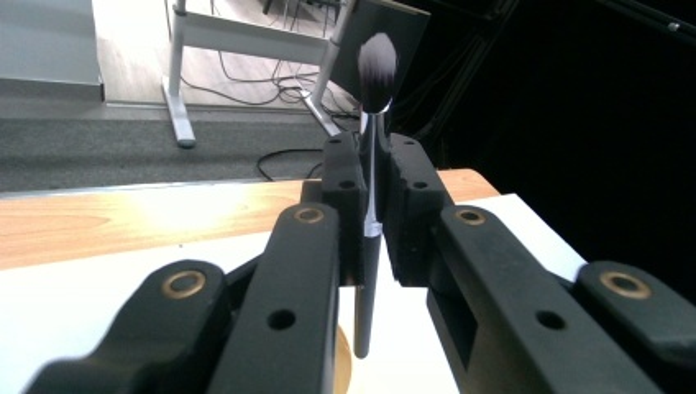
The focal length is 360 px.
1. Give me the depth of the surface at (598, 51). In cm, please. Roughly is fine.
119
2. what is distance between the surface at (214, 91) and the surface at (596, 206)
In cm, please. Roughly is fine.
176
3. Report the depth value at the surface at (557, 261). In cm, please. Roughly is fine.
56
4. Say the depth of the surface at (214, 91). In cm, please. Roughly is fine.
182
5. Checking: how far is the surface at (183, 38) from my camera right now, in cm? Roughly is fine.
143
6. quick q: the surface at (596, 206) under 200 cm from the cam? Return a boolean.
True
